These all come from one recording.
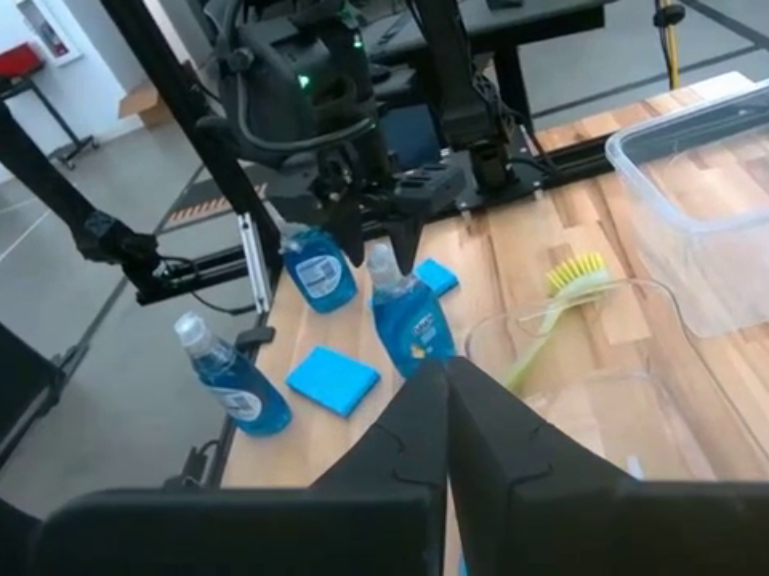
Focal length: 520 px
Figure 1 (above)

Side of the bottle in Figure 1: left.
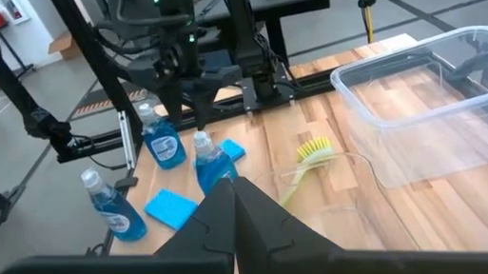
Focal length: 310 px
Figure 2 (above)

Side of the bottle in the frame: left.
